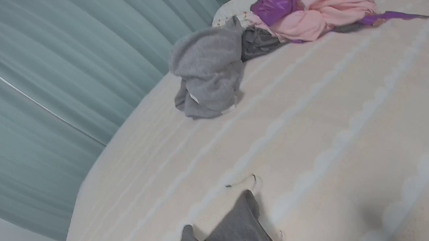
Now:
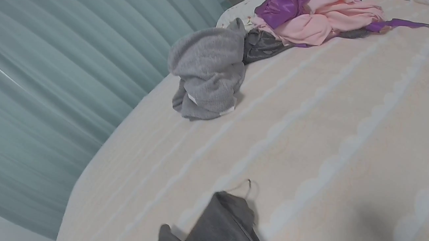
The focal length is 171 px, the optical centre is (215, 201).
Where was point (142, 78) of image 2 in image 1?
[141, 77]
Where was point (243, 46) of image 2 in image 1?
[241, 43]
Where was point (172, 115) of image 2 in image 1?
[175, 114]
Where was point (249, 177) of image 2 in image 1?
[253, 172]
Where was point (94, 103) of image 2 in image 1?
[95, 105]
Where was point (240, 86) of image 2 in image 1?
[239, 84]
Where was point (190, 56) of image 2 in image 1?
[189, 57]
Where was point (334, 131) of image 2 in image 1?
[328, 126]
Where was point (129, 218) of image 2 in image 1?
[140, 215]
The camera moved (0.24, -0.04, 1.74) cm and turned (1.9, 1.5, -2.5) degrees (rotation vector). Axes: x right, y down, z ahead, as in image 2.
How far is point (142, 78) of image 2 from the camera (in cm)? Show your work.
Match in image 1: (141, 77)
Lens distortion: too large to triangulate
Estimated depth ≈ 107.8 cm
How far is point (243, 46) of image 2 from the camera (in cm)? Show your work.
Match in image 1: (241, 43)
Lens distortion: too large to triangulate
Estimated depth ≈ 29.0 cm
